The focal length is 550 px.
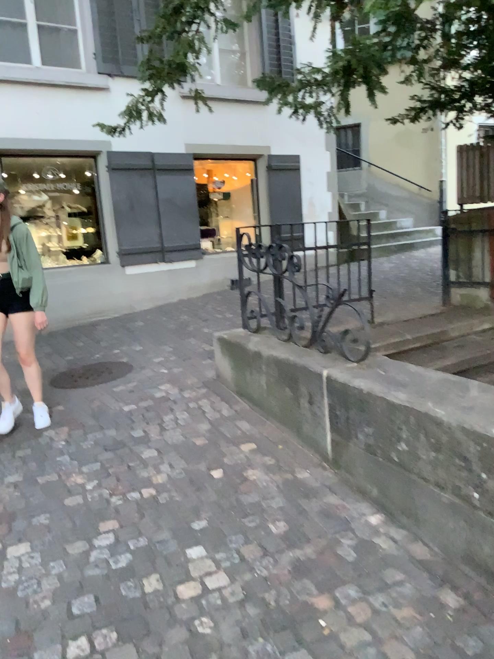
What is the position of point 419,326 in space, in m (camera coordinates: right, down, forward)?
(1.58, 0.04, 4.99)

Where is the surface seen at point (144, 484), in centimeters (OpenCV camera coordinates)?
(-54, 86, 292)

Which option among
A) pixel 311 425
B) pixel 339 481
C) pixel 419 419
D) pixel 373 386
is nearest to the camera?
pixel 419 419

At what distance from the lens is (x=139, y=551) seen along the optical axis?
2.37 meters

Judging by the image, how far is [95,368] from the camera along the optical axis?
4785 mm

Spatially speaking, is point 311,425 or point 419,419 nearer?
point 419,419

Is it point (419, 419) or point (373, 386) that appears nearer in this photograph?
point (419, 419)

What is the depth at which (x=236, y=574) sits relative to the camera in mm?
2201

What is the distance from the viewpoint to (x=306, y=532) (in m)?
2.45

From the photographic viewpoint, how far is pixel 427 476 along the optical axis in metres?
2.29

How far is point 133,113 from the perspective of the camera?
2.80 meters

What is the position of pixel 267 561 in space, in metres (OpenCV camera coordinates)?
(0.09, 0.99, 2.27)

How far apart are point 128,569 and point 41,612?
36 centimetres

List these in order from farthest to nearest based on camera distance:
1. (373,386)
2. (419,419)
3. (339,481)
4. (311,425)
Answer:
1. (311,425)
2. (339,481)
3. (373,386)
4. (419,419)

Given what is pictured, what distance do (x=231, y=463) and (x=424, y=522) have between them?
1140mm

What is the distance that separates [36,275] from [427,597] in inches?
113

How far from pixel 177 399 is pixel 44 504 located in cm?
143

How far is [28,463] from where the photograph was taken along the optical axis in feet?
10.6

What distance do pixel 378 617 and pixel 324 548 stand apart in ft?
1.38

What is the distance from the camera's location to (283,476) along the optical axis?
294 centimetres

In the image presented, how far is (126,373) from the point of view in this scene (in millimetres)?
4691

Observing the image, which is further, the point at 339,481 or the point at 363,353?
the point at 363,353

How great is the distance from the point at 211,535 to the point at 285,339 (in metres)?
1.64
